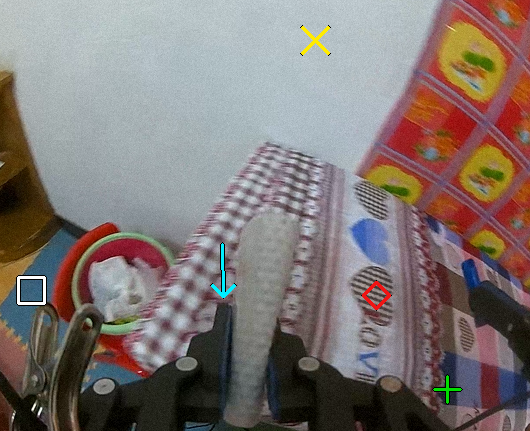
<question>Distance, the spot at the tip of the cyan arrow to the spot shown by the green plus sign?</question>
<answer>12.6 in</answer>
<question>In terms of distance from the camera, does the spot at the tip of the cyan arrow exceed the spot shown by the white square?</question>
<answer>no</answer>
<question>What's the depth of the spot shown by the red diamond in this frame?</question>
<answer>12.0 in</answer>
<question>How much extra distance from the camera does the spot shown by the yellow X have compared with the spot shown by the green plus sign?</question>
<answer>3.9 in</answer>
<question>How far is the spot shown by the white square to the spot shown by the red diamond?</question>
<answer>49.3 in</answer>
